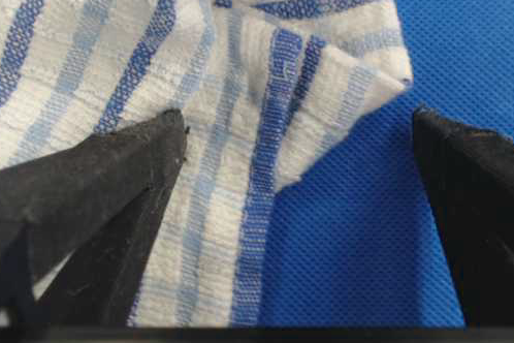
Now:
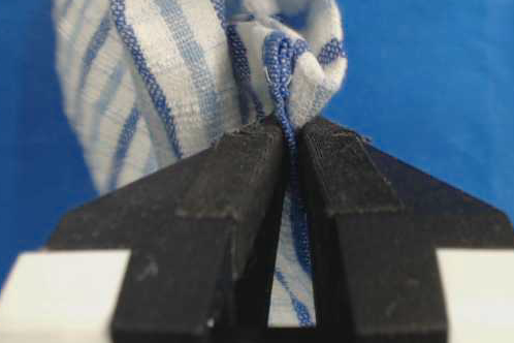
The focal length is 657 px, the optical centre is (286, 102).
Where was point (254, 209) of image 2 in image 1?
on the gripper
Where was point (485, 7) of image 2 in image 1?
out of view
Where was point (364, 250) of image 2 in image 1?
on the gripper
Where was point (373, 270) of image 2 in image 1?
on the gripper
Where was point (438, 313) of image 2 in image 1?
on the gripper
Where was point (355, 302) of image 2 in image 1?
on the gripper
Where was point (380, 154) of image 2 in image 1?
on the gripper
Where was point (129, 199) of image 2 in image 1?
on the gripper
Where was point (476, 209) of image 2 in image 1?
on the gripper
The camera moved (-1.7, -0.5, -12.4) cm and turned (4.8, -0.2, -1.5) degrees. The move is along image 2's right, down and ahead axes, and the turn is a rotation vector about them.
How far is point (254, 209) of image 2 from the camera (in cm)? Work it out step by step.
Same point in image 1: it moves with the camera, so can't triangulate
Depth by eye ≈ 10.7 cm
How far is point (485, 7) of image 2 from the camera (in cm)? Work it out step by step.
Same point in image 1: out of view, so can't triangulate
Depth by eye ≈ 30.4 cm
